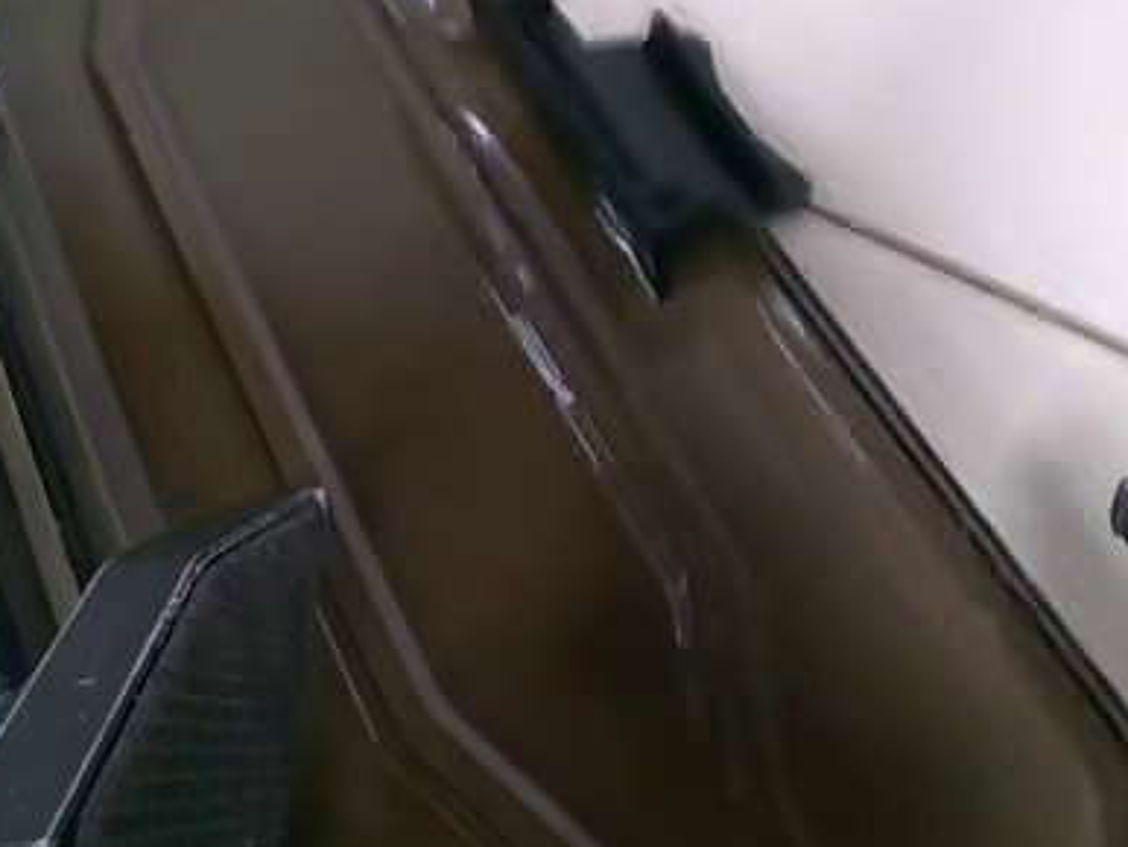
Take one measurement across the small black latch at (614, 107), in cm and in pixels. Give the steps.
Real size ≈ 2.2 cm
Endpoints: (558, 144), (708, 47)
Size in the image = √((708 - 558)² + (144 - 47)²) = 179 px
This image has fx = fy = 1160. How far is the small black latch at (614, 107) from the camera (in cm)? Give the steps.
Depth = focal length × real size / size in the image = 1160 × 2.2 / 179 = 14.3 cm
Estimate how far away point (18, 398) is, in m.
0.134
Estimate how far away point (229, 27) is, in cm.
15.6
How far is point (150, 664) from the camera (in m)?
0.066
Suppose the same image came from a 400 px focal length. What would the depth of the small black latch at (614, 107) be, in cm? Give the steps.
Depth = focal length × real size / size in the image = 400 × 2.2 / 179 = 4.9 cm
